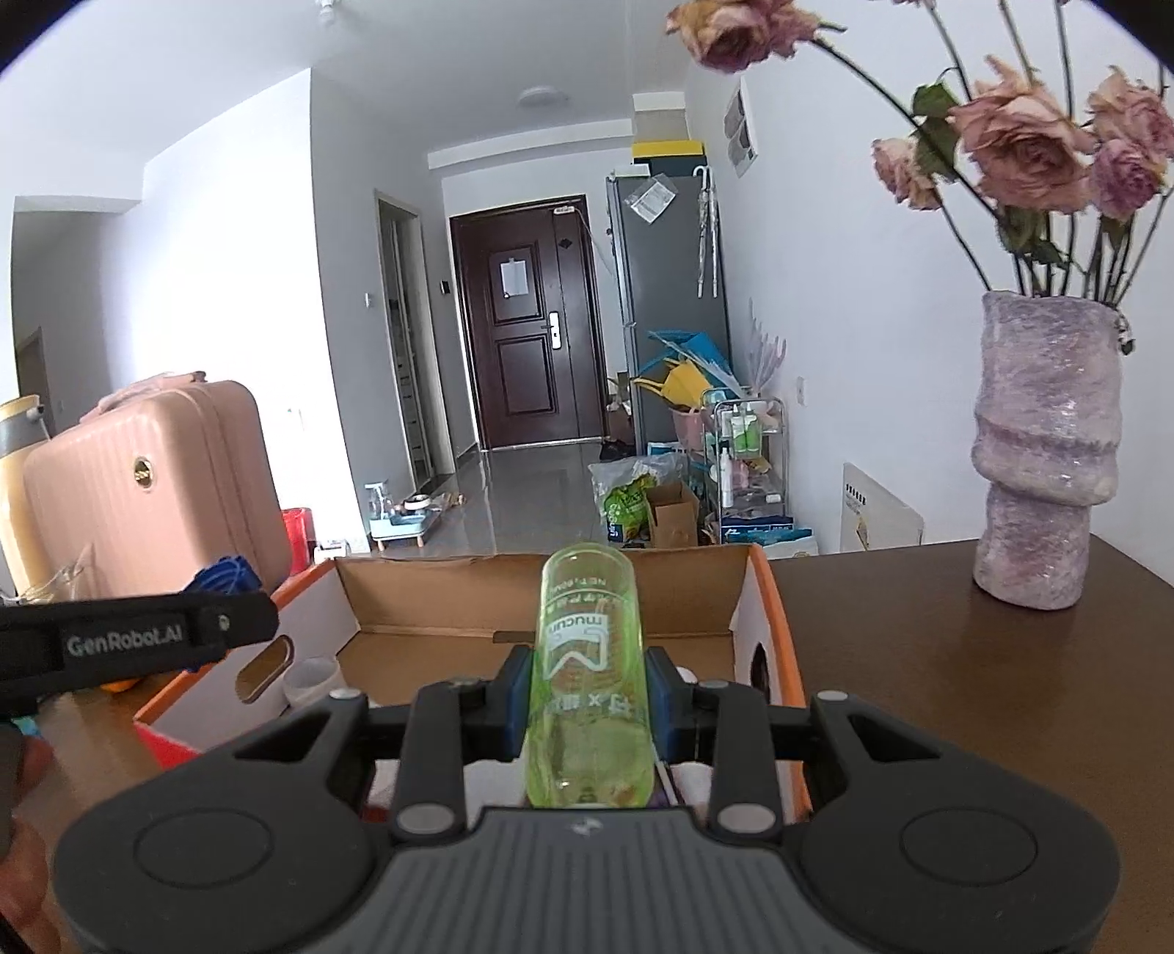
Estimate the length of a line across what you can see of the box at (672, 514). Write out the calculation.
Actual size ≈ 19.5 cm
Edge pixels: (648, 517), (698, 512)
Size in the image = √((698 − 648)² + (517 − 512)²) = 50 px
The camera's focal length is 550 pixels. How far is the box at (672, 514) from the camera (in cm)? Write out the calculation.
Depth = focal length × actual size ÷ size in the image = 550 × 19.5 ÷ 50 = 214.5 cm
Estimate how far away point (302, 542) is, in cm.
261.4
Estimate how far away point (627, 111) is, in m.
3.174
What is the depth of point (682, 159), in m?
2.415
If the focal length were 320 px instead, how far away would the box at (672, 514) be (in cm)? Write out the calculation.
Depth = focal length × actual size ÷ size in the image = 320 × 19.5 ÷ 50 = 124.8 cm
